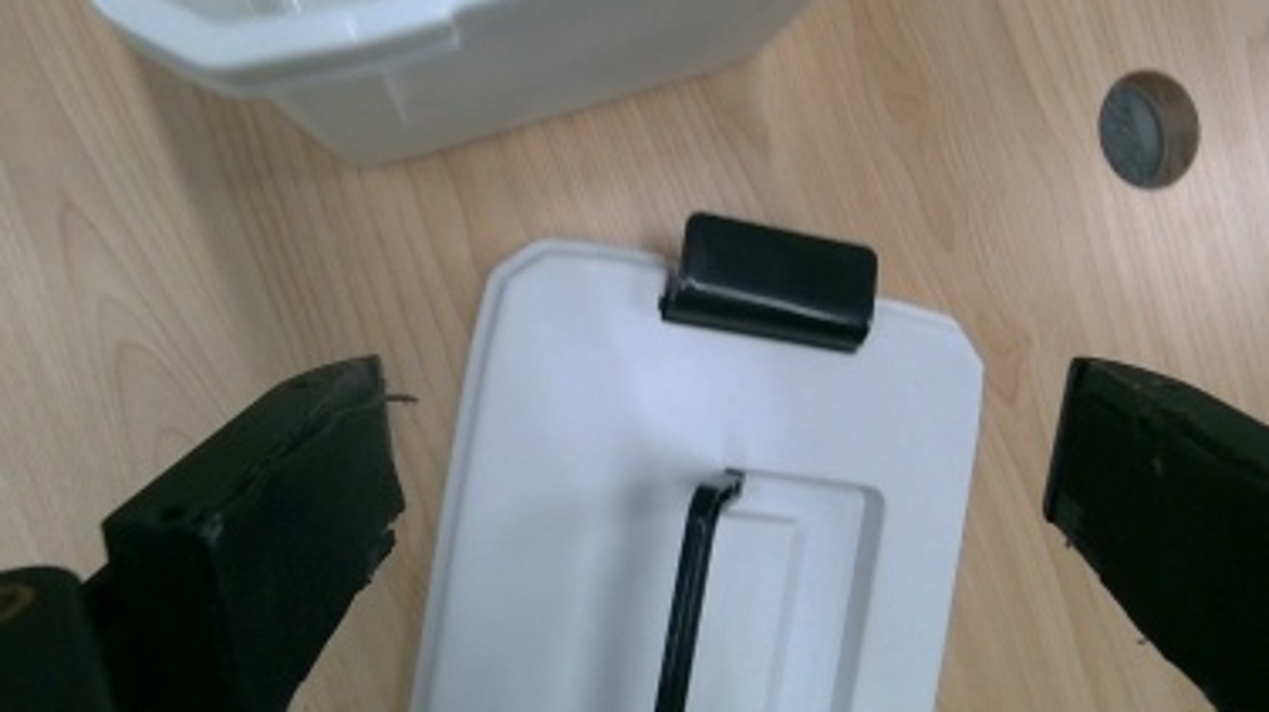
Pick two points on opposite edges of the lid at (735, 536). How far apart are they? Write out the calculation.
Physical span ≈ 17.7 cm
Opposite edges: (445, 488), (951, 572)
Span in pixels = √((951 − 445)² + (572 − 488)²) = 513 px
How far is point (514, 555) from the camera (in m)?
0.23
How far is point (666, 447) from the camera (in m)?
0.24
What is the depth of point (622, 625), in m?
0.24
